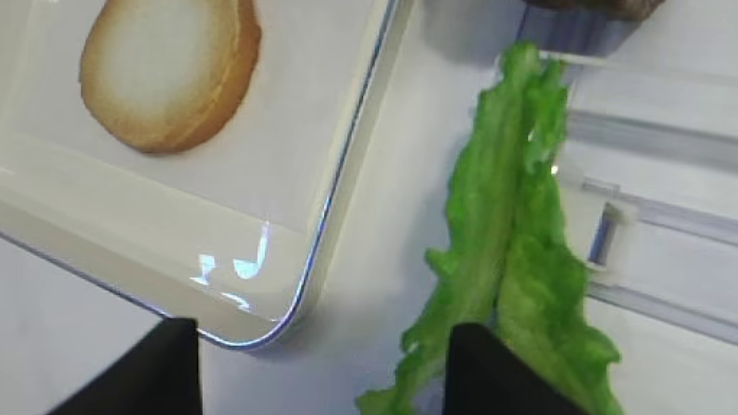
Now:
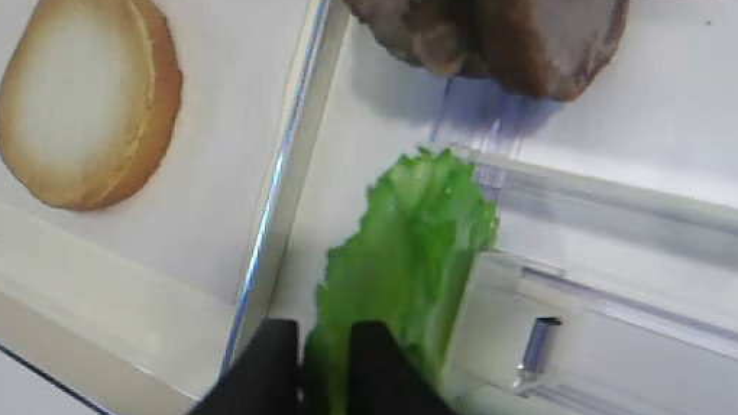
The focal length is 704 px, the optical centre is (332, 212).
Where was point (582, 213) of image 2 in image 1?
[634, 137]
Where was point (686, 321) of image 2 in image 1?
[726, 225]
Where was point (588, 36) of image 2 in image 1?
out of view
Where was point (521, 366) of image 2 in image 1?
[591, 243]
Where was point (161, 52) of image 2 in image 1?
[245, 8]
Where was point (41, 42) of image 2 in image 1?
[129, 1]
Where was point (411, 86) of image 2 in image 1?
[478, 34]
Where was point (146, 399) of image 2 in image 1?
[220, 317]
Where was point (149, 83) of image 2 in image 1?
[235, 33]
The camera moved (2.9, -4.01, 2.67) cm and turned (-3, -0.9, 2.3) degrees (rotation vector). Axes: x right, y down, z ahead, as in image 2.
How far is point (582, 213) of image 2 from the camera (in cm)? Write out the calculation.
Match in image 1: (634, 137)
Lens distortion: small
With the camera's turn undone = (634, 137) rotated by (3, 0.9, -2.3) degrees = (645, 86)
Shift in y = 86 - 213 = -127 px
Pixels from centre = 86 - 212 = -126 px
Depth = (focal length * move down - pixels from centre * move ahead) / shift = (704 * (-4.01) - (-126) * 2.67) / (-127) = (-2823.04 - (-336.42)) / (-127) = -2486.62 / (-127) = 19.6 cm
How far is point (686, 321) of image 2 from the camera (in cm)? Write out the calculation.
Match in image 1: (726, 225)
Lens distortion: small
With the camera's turn undone = (726, 225) rotated by (3, 0.9, -2.3) degrees = (741, 172)
Shift in y = 172 - 321 = -149 px
Pixels from centre = 172 - 212 = -40 px
Depth = (focal length * move down - pixels from centre * move ahead) / shift = (704 * (-4.01) - (-40) * 2.67) / (-149) = (-2823.04 - (-106.8)) / (-149) = -2716.24 / (-149) = 18.2 cm
